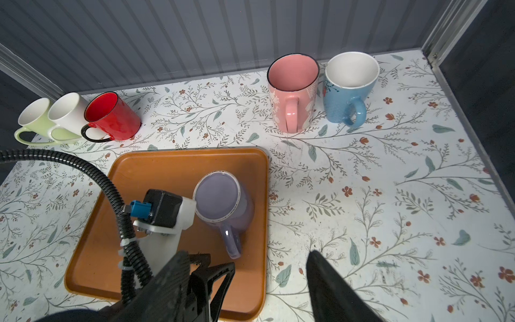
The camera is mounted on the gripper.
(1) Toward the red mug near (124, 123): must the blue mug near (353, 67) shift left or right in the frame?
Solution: left
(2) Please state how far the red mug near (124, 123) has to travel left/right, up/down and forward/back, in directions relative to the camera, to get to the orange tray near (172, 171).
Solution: 140 mm right, 109 mm down and 47 mm back
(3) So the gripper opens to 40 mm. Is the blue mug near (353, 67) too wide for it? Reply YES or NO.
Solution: YES
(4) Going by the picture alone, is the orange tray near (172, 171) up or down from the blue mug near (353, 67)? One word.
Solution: down
